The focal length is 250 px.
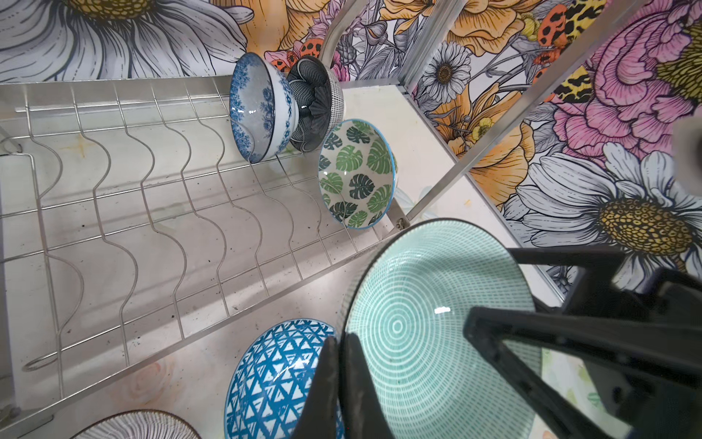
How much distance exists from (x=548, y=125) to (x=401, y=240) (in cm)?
51.7

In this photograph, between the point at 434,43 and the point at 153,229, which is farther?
the point at 434,43

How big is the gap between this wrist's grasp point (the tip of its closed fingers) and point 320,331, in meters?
0.161

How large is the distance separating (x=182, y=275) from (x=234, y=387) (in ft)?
0.348

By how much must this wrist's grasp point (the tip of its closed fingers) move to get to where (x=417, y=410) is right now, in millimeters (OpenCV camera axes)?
(41, 47, 35)

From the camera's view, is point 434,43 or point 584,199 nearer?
point 584,199

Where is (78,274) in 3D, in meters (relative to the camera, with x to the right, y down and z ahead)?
(-0.226, 0.050, 0.211)

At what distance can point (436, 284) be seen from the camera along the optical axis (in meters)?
0.144

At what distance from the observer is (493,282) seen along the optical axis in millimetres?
135

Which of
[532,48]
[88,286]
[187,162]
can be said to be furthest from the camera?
[532,48]

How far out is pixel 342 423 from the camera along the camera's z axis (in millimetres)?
60

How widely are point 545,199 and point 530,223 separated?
0.057 m

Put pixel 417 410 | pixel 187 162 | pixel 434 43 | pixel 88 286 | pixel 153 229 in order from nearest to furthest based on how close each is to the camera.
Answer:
pixel 417 410, pixel 88 286, pixel 153 229, pixel 187 162, pixel 434 43

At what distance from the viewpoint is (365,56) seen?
1.790ft

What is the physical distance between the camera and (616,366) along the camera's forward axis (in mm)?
83

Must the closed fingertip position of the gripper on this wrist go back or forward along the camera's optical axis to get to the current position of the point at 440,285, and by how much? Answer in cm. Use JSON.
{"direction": "forward", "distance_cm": 5.0}

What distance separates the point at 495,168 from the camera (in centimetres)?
55.2

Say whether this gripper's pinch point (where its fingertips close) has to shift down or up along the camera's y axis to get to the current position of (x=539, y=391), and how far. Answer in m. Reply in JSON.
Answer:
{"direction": "down", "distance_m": 0.018}

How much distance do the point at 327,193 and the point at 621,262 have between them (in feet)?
0.894

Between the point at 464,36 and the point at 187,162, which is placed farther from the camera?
the point at 464,36

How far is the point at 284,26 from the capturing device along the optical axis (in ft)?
1.329

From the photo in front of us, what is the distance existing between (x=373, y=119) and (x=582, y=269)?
0.422m

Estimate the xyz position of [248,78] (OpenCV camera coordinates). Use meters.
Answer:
(-0.122, -0.161, 0.319)

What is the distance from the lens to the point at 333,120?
31.0 cm

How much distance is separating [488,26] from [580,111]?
0.748 feet

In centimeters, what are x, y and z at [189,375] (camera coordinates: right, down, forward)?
(-14.5, 14.7, 23.5)

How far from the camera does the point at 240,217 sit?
0.280m
